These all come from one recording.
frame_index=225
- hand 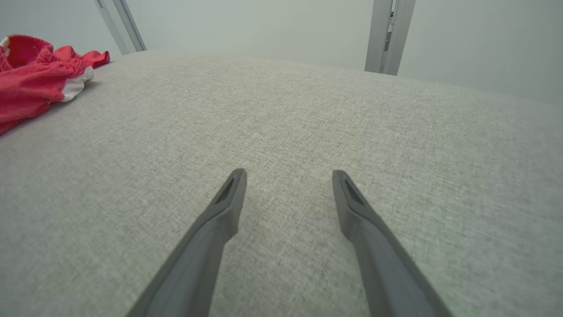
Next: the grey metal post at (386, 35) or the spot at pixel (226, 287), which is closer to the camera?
The spot at pixel (226, 287)
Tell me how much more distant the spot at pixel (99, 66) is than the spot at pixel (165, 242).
10.4 inches
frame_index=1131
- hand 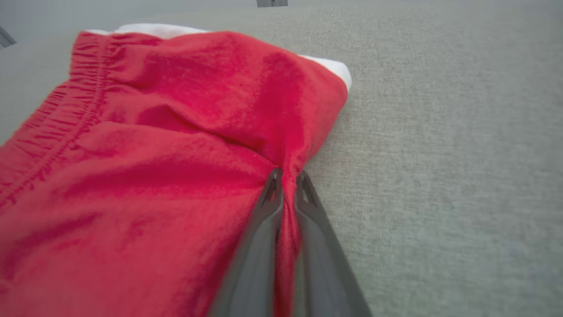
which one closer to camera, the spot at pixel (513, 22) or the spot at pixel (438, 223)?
The spot at pixel (438, 223)
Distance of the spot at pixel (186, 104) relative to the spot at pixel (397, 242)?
4.5 inches
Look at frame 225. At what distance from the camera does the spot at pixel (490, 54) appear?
15.2 inches
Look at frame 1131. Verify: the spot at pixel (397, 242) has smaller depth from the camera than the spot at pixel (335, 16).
Yes
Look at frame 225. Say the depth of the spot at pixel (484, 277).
3.1 inches
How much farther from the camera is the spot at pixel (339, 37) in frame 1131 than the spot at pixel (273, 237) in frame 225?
3.2 inches
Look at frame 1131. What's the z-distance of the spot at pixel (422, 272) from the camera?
3.2 inches
